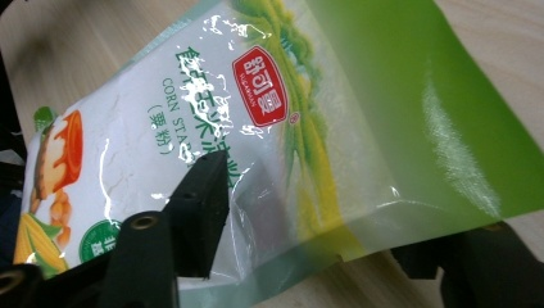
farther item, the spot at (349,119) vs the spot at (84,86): the spot at (84,86)
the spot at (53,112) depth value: 23.5 cm
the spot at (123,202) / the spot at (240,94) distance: 6.7 cm
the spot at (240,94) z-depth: 12.3 cm
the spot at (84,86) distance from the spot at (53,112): 3.6 cm
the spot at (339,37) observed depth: 10.9 cm
